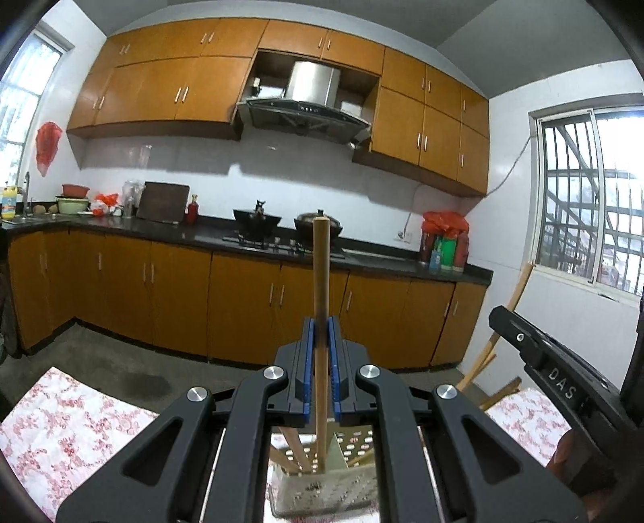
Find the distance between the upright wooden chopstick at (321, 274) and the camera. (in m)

0.11 metres

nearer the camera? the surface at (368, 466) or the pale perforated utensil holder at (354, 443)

The surface at (368, 466)

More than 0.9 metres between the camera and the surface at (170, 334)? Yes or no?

Yes

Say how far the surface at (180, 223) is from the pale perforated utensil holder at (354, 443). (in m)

1.81 metres

